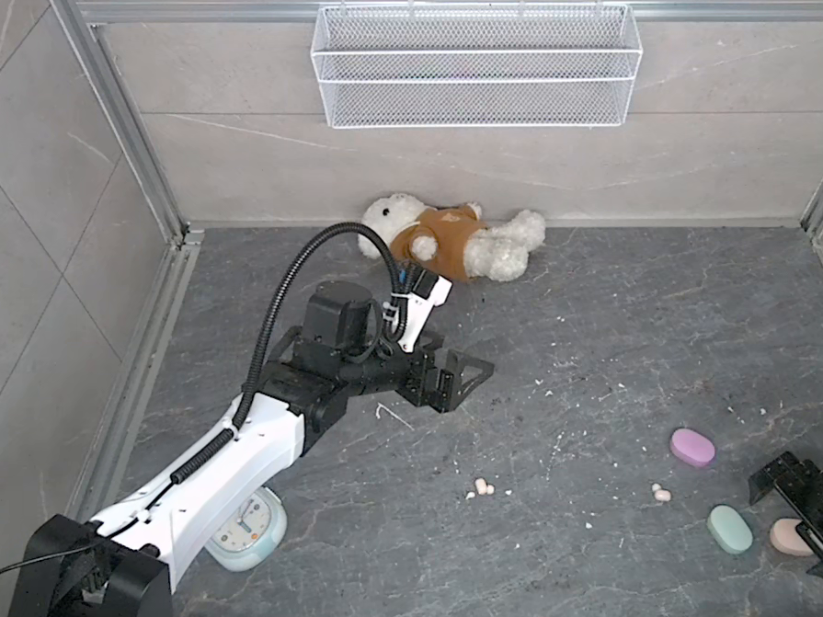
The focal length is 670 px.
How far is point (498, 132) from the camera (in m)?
1.114
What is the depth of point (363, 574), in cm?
84.5
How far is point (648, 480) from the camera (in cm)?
92.1
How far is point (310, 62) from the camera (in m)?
0.869
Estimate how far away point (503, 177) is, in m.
1.195
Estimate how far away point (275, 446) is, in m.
0.563
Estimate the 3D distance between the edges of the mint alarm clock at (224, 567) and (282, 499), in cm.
10.2
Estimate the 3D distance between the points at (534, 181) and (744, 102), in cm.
36.4
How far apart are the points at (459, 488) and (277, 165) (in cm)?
62.4
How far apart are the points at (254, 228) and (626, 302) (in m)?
0.682
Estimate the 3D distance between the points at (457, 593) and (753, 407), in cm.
50.9
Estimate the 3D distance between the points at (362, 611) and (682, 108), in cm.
87.7
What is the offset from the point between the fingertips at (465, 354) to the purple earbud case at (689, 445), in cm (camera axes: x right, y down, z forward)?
31.2, 14.0, 12.0
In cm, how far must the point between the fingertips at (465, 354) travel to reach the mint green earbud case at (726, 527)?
40.8
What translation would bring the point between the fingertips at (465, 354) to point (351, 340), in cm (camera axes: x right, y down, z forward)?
-11.3, -2.9, -14.8
